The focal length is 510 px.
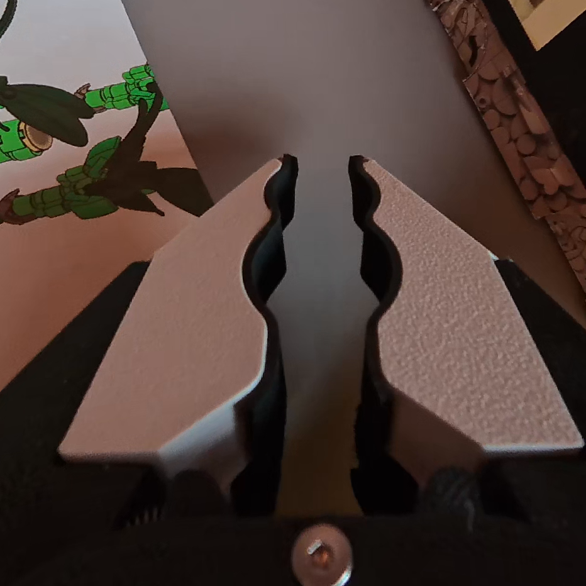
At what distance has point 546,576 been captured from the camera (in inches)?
2.08

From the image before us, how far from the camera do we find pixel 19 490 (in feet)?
0.223

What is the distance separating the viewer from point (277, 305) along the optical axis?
159mm

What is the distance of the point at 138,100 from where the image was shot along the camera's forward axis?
15.7cm

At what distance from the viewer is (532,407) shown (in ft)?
0.231

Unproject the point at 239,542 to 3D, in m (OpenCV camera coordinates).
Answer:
(-0.005, 0.024, 0.057)

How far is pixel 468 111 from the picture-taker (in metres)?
0.195

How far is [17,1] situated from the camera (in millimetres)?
151

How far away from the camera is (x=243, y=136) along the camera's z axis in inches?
6.52

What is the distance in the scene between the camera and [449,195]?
0.185 metres
